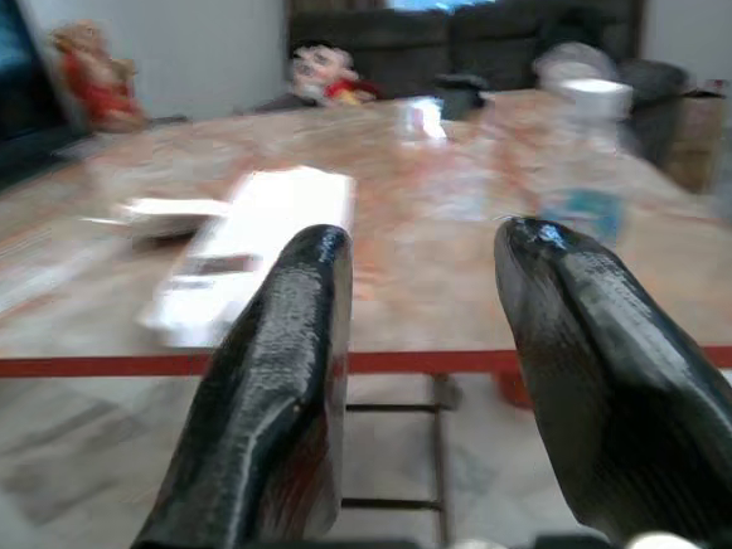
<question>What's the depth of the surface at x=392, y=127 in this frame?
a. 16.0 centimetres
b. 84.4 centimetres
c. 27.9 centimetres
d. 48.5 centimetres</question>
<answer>b</answer>
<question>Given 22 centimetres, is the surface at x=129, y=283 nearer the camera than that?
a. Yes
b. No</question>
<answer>b</answer>
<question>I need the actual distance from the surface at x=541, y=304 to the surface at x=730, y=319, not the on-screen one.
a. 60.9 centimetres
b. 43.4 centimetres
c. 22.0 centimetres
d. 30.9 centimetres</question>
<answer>d</answer>
